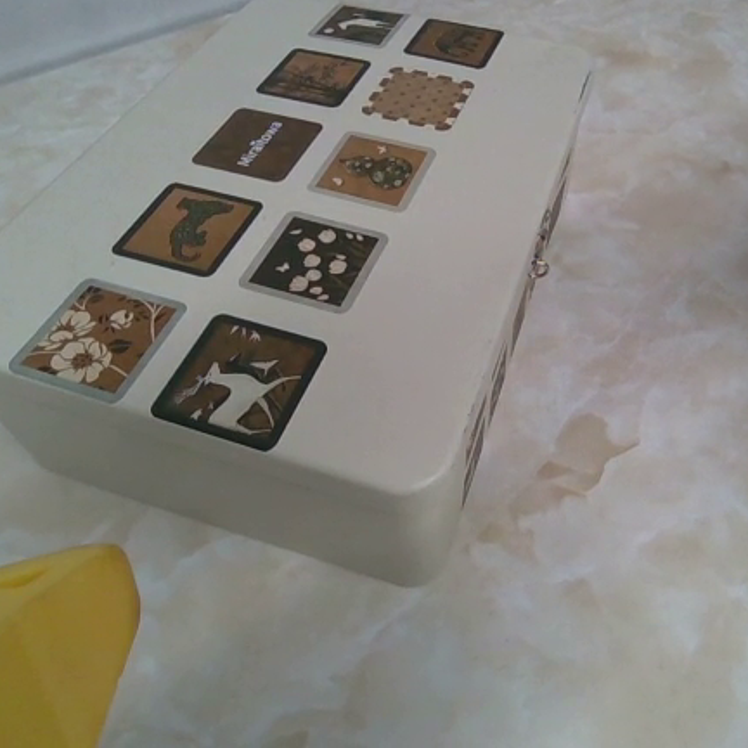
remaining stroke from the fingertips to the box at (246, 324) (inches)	4.8
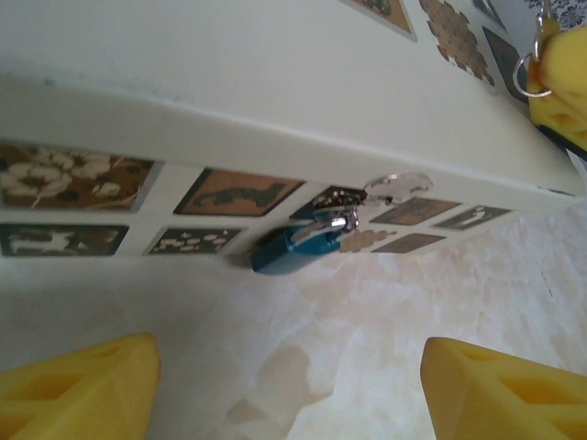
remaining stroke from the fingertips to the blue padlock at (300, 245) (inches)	1.4
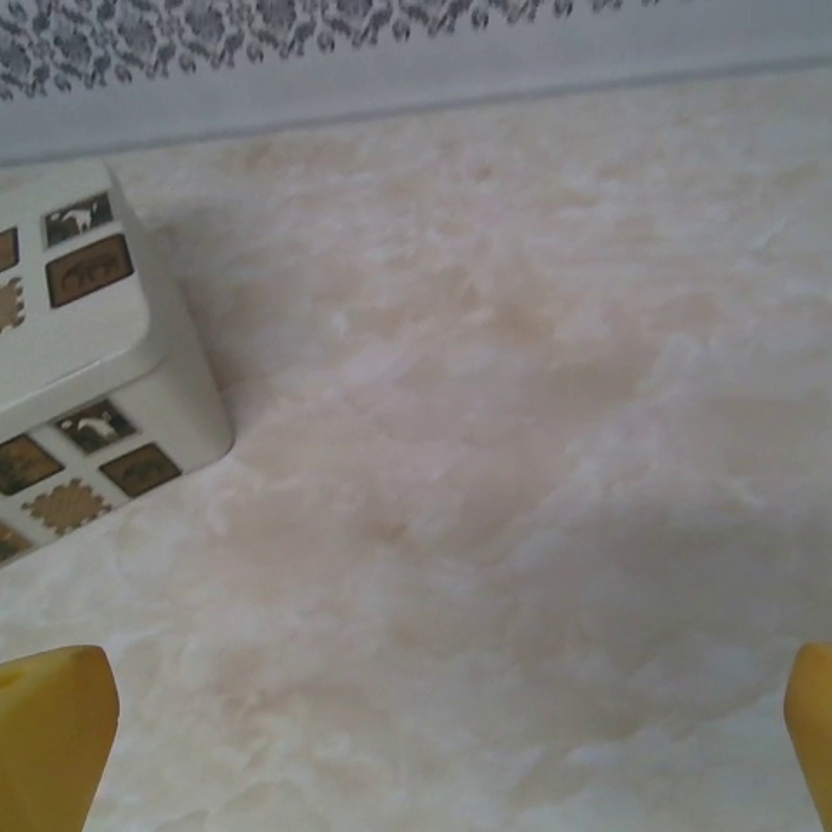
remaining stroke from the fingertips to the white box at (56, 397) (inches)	7.2
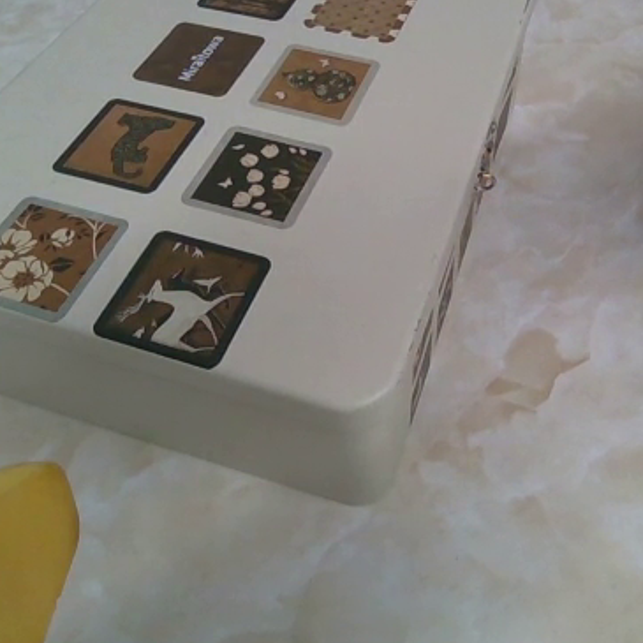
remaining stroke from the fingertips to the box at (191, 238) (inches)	4.9
